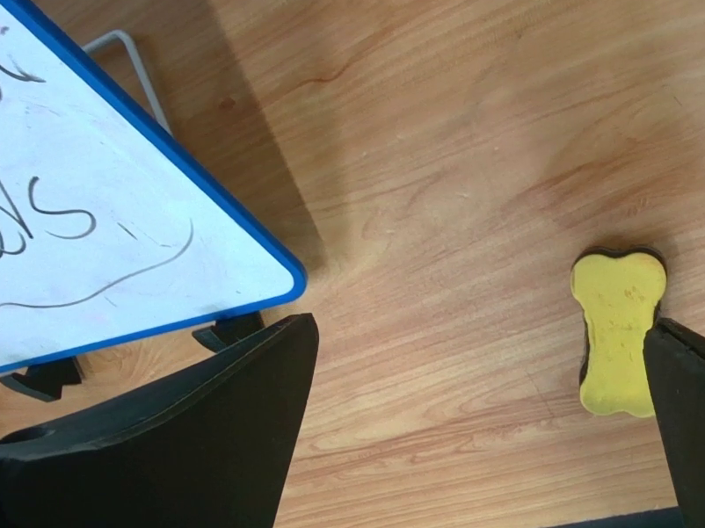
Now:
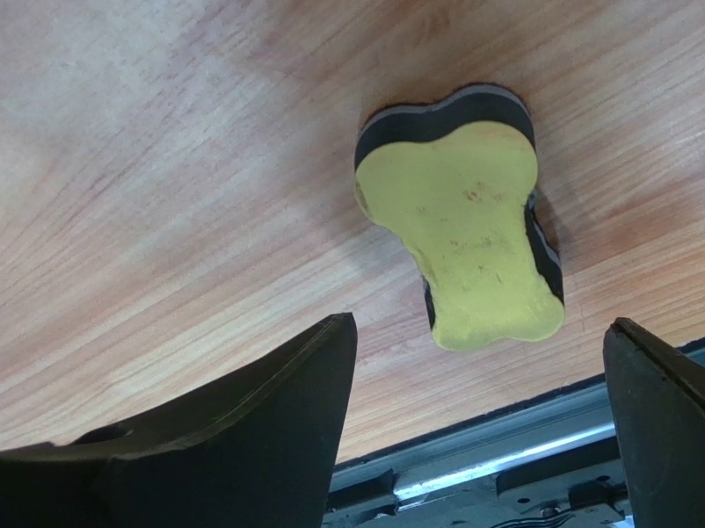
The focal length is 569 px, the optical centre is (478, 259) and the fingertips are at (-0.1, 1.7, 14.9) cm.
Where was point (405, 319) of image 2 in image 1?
[560, 397]
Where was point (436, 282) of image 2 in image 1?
[594, 346]
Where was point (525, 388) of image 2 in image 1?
[624, 500]
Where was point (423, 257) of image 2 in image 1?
[592, 326]
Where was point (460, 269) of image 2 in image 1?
[610, 342]
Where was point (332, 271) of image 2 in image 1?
[530, 344]
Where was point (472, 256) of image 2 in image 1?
[619, 335]
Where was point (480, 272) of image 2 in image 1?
[621, 348]
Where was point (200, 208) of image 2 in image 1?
[479, 281]
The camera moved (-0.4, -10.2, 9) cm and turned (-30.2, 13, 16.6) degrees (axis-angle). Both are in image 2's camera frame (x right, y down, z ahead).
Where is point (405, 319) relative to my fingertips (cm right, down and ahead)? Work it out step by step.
In image 1: (560, 397)
Lens distortion: small
Corrected for the turn = (560, 397) rotated by (30.2, -13, -16.6) degrees = (421, 82)
Disparity in y = 82 − 319 = -237 px
Pixels from centre = 82 − 259 = -177 px
Depth = (focal length × move down − pixels from centre × move ahead) / disparity = (569 × (-10.2) − (-177) × 9) / (-237) = (-5803.8 − (-1593)) / (-237) = -4210.8 / (-237) = 17.8 cm
Right of the camera = (x − centre x) × depth / focal length = (405 − 478) × 17.8 / 569 = -2.3 cm
Down from the camera = (y − centre y) × depth / focal length = (319 − 259) × 17.8 / 569 = 1.9 cm
From the fingertips = (right, down, depth) − fingertips = (-2.3, 1.9, 17.8) − (-0.1, 1.7, 14.9) = (-2.2, 0.2, 2.9) cm
Between the fingers? no
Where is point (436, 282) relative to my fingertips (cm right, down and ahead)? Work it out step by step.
In image 1: (594, 346)
Lens distortion: small
Corrected for the turn = (594, 346) rotated by (30.2, -13, -16.6) degrees = (441, 19)
Disparity in y = 19 − 282 = -263 px
Pixels from centre = 19 − 259 = -240 px
Depth = (focal length × move down − pixels from centre × move ahead) / disparity = (569 × (-10.2) − (-240) × 9) / (-263) = (-5803.8 − (-2160)) / (-263) = -3643.8 / (-263) = 13.9 cm
Right of the camera = (x − centre x) × depth / focal length = (436 − 478) × 13.9 / 569 = -1.0 cm
Down from the camera = (y − centre y) × depth / focal length = (282 − 259) × 13.9 / 569 = 0.6 cm
From the fingertips = (right, down, depth) − fingertips = (-1.0, 0.6, 13.9) − (-0.1, 1.7, 14.9) = (-0.9, -1.1, -1.0) cm
Between the fingers? maybe
